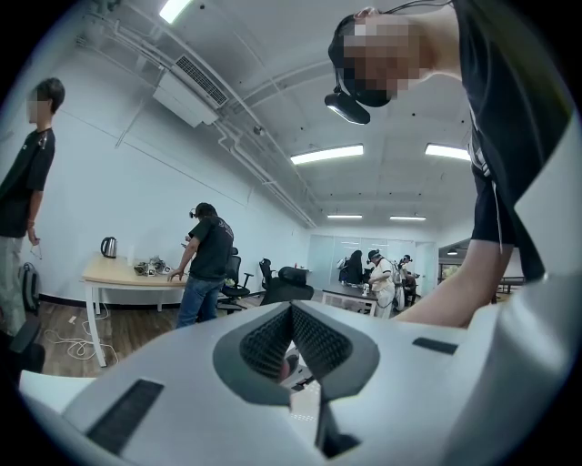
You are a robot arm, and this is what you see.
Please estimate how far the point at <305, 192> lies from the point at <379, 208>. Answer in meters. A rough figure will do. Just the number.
3.28
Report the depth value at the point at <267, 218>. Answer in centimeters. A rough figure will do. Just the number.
386
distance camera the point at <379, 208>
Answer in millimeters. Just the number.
5186
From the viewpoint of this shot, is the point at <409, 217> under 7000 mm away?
Yes
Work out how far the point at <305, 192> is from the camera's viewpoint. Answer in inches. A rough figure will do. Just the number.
197
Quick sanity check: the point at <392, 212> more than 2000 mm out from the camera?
Yes
